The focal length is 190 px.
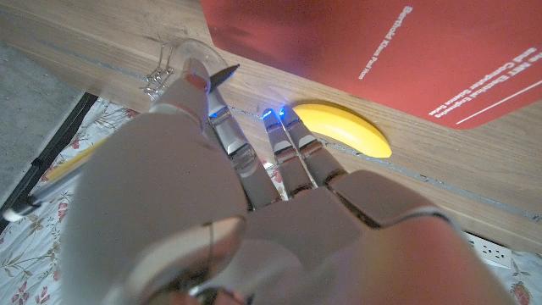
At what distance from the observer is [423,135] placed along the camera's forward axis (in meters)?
0.237

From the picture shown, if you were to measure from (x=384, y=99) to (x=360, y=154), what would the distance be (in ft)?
0.639

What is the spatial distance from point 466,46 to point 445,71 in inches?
0.69

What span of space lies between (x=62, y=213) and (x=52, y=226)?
0.126 feet

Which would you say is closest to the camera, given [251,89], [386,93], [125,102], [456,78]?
[456,78]

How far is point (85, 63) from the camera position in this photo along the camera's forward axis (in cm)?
44.2

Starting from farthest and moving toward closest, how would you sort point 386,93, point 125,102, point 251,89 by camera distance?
point 125,102, point 251,89, point 386,93

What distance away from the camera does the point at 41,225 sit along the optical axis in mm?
576

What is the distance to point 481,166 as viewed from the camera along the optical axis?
9.79 inches

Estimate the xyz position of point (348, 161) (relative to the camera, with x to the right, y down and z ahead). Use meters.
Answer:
(0.164, 0.008, 0.382)

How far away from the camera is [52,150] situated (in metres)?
0.654

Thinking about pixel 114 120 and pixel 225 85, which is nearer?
pixel 225 85

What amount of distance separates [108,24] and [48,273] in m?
0.670

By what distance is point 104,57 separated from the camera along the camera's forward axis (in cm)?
37.5

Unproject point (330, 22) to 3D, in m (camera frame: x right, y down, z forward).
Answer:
(0.041, -0.080, 0.123)

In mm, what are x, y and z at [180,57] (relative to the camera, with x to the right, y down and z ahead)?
(-109, -116, 240)

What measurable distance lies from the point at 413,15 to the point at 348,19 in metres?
0.034

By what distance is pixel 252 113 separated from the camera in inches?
13.83

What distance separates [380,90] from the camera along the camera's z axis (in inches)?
6.10

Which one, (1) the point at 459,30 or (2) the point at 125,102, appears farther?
(2) the point at 125,102

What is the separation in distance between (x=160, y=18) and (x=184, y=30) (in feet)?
0.099

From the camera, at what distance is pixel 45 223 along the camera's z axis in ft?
1.897
